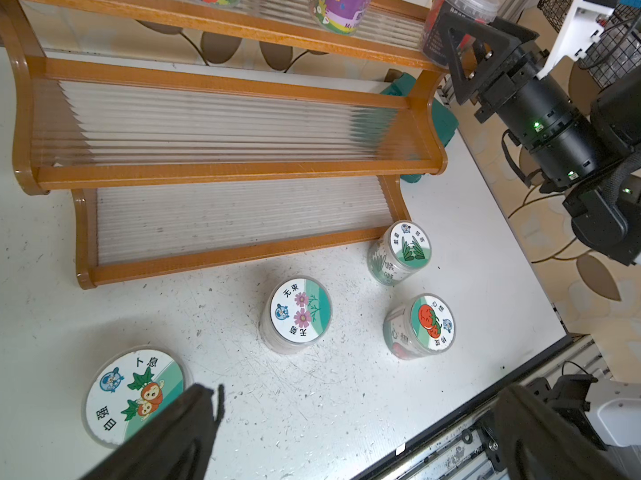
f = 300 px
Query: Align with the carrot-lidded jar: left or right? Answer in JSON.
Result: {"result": "left"}
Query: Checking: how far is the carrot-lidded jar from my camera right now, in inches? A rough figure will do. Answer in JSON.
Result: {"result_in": 11}
